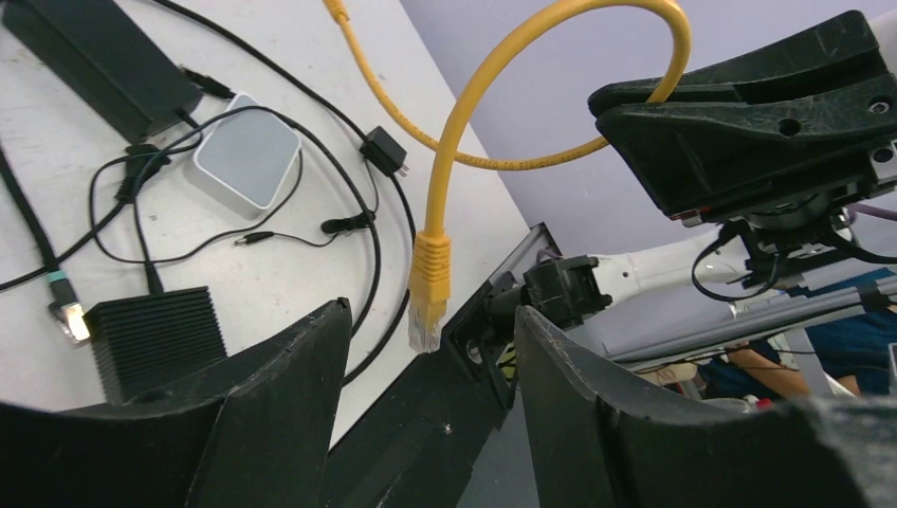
In the camera image, the black adapter brick located at (157, 341) is absent from which side of the yellow plug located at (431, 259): right or left?

Right

Moving your eyes downward from the top of the picture, which do you hit first: the yellow plug or the black adapter brick located at (157, 341)?

The yellow plug

If the yellow plug were nudged slightly to the left from the camera's view, would the yellow plug and the black adapter brick located at (157, 341) end up further apart or closer together?

Closer together

If the black adapter brick located at (157, 341) were moved to exactly where the yellow plug is, would it look bigger in the photo?

Yes

